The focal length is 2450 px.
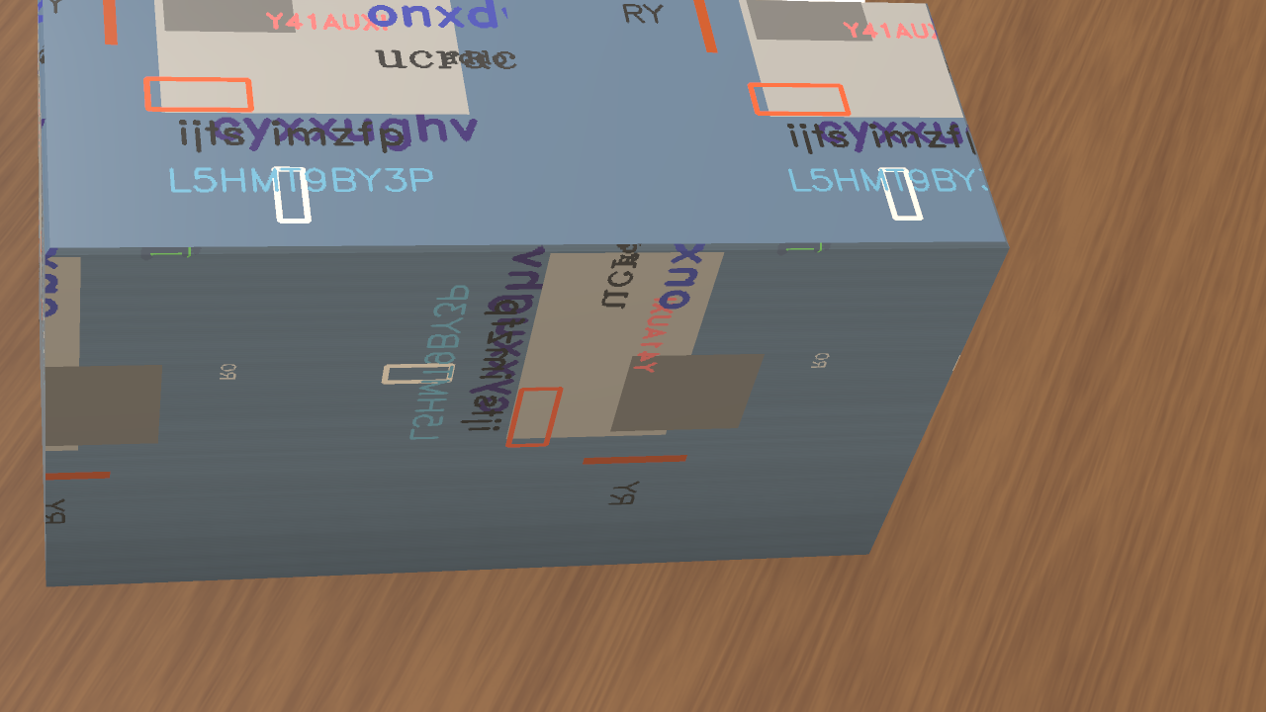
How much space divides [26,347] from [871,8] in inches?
7.09

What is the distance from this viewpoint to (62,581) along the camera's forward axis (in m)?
0.453

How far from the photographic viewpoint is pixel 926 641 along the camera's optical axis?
484 mm

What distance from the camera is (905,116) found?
43.5 cm

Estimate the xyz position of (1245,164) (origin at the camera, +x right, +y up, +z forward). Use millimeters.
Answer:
(147, 46, 587)

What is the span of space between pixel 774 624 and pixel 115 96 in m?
0.166

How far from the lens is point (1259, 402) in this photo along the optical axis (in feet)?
1.771

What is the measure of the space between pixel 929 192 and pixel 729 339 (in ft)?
0.141

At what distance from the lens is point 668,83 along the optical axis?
0.429m

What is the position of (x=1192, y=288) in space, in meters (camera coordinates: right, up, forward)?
(0.128, 0.015, 0.558)

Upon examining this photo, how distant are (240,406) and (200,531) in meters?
0.038

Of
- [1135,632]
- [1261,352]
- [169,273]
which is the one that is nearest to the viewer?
[169,273]

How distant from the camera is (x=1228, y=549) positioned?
0.512 meters

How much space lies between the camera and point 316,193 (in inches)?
15.69

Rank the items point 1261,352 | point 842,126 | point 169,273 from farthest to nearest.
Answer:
1. point 1261,352
2. point 842,126
3. point 169,273

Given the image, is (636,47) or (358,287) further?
(636,47)

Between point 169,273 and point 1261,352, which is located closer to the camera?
point 169,273

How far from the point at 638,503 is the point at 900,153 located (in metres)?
0.086

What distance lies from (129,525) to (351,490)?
40 millimetres

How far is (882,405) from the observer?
0.452 m

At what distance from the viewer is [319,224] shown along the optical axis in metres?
0.394

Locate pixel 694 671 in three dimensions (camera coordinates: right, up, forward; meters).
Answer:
(0.012, -0.061, 0.469)
